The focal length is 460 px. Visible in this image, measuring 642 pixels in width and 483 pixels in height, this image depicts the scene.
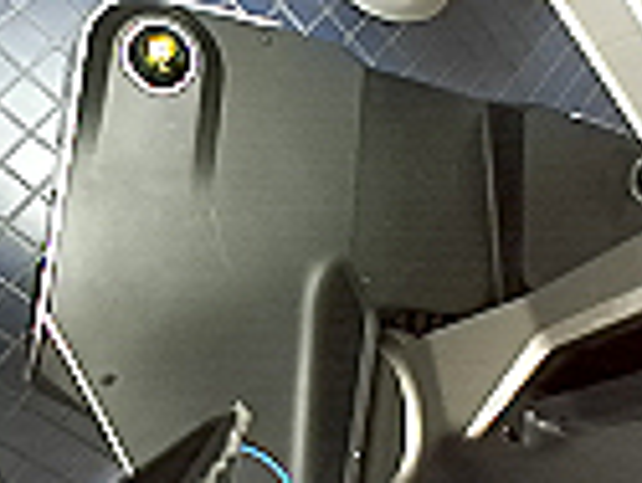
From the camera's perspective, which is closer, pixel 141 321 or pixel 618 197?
pixel 141 321

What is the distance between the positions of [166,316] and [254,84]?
19.2 cm

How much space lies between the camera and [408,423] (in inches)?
12.05

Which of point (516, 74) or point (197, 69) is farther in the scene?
point (516, 74)

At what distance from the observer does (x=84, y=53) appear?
31.5cm

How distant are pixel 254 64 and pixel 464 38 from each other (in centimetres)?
56.6

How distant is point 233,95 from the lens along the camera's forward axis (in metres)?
0.36

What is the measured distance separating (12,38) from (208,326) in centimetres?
46.2

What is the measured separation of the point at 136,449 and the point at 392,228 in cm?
28.7

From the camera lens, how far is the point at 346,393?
33.8 centimetres

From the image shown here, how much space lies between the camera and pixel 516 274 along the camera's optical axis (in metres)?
0.47

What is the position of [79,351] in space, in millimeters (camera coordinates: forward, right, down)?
(295, -160, 73)

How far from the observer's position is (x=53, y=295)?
0.29 meters

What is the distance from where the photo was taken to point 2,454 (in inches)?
21.16

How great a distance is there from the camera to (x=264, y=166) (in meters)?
0.37

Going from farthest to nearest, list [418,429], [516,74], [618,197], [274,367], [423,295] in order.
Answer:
[516,74] > [618,197] > [423,295] > [274,367] > [418,429]

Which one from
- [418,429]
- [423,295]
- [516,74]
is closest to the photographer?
[418,429]

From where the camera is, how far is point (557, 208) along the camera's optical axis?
19.54 inches

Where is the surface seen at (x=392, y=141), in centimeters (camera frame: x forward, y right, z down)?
(46.8, 7.1, -10.0)

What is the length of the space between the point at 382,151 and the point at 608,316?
27.5 cm

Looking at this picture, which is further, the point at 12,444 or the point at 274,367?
the point at 12,444

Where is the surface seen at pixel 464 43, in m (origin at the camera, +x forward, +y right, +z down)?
(0.804, 0.243, -0.336)

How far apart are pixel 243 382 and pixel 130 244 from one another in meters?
0.13
